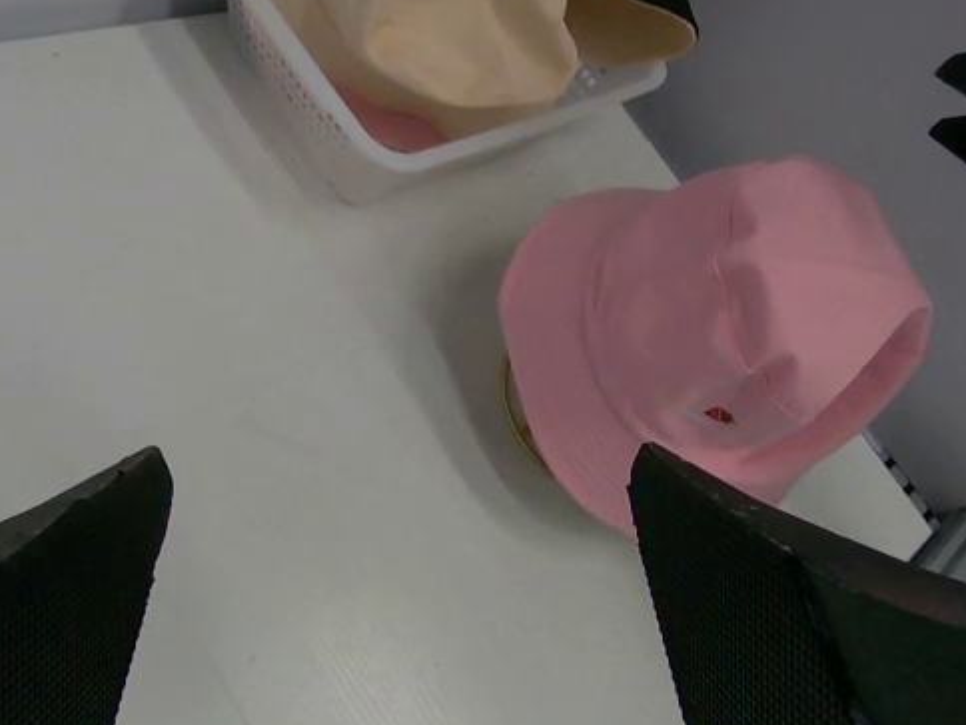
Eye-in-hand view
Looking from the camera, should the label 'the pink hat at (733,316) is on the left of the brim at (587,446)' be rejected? Yes.
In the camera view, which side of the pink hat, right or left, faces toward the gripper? Left.
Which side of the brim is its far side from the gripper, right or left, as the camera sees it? Right.
